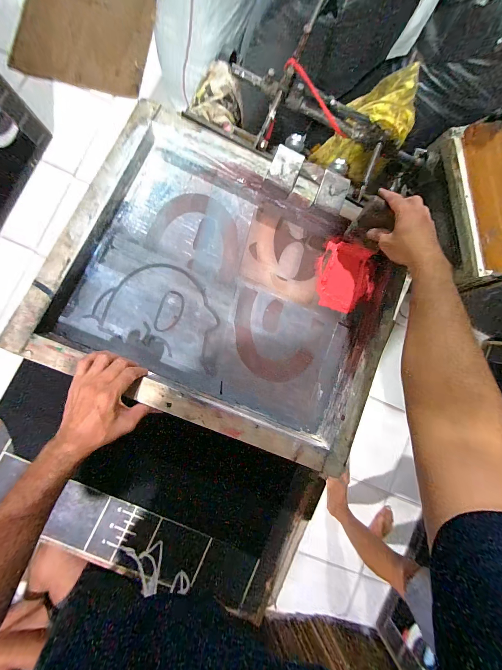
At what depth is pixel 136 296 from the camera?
44.9 centimetres

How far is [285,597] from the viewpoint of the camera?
1.370 m

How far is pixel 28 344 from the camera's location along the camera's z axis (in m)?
0.383

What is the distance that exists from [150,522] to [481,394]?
1.804ft

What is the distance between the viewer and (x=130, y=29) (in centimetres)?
115.5

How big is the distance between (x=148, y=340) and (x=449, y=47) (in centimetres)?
109.9

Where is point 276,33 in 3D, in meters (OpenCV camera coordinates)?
(0.080, -0.948, 0.758)

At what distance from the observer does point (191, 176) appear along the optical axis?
1.566ft

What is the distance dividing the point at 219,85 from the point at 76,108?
1.146 meters

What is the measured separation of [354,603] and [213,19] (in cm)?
245.3

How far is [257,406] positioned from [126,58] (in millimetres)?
1752

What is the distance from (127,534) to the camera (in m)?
0.491

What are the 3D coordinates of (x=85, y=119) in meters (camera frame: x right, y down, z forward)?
(-0.789, -1.034, 1.147)

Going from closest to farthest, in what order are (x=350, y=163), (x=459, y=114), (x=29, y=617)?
(x=350, y=163), (x=459, y=114), (x=29, y=617)

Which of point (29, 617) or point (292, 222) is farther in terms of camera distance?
point (29, 617)

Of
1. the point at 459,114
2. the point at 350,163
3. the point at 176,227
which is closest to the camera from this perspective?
the point at 176,227

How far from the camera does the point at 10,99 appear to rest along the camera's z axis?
0.916m

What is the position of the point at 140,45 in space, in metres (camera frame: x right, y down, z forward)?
(-0.544, -1.437, 1.175)

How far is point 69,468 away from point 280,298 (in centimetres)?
40.0

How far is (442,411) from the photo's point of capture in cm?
29.0

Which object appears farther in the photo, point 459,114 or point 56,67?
point 56,67

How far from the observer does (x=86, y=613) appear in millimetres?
485

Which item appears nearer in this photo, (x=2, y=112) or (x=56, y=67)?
(x=2, y=112)
